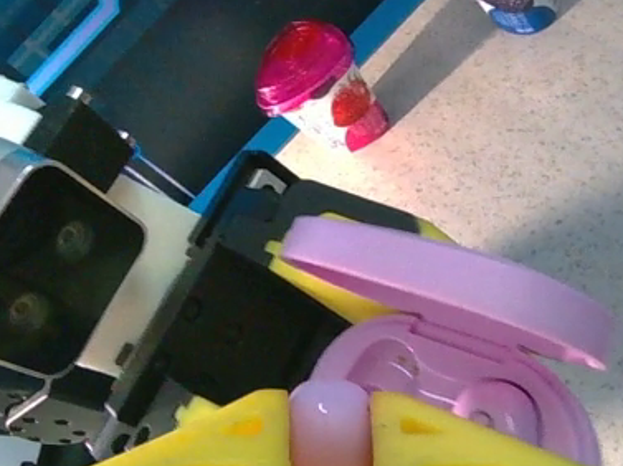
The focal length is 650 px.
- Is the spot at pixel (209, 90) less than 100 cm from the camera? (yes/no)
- yes
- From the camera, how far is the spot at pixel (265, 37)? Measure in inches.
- roughly 27.2 in
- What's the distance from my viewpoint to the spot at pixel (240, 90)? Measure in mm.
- roughly 711 mm
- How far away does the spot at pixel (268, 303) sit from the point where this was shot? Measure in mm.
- roughly 181 mm
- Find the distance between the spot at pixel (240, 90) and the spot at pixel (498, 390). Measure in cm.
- roughly 63.4 cm
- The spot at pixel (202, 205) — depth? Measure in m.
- roughly 0.735 m
